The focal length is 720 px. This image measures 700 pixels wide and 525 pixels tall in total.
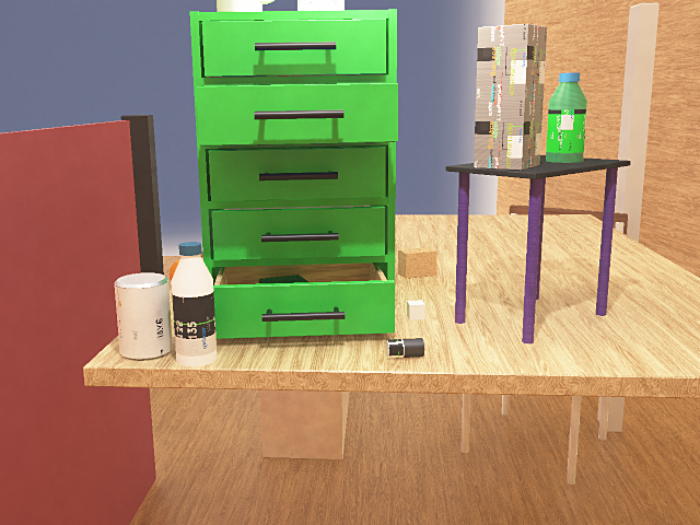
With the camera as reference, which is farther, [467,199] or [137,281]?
[467,199]

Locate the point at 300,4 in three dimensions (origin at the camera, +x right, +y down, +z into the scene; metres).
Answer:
(-0.081, -0.421, 1.166)

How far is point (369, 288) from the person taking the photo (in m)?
1.040

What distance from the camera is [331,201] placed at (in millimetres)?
1124

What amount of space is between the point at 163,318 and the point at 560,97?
2.218 ft

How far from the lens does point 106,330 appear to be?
1.973 m

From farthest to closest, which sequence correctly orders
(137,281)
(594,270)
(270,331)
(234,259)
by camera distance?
(594,270) > (234,259) > (270,331) > (137,281)

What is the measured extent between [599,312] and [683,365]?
0.223 m

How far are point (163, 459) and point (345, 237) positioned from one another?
68.43 inches

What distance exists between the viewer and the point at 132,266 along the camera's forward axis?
218.4cm

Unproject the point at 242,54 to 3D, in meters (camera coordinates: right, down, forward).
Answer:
(-0.159, -0.307, 1.049)

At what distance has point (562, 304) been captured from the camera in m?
1.246

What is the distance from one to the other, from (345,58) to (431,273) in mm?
526

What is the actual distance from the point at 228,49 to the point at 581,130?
54.7cm

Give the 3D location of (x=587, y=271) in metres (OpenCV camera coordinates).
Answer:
(0.480, 0.019, 1.470)

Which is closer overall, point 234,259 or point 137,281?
point 137,281

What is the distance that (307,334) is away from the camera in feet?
3.437

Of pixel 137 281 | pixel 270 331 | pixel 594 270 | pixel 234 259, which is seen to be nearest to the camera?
pixel 137 281

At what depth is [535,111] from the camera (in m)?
1.033

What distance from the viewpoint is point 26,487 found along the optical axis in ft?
4.996

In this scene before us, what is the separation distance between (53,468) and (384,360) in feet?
3.452

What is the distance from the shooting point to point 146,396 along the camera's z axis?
91.06 inches
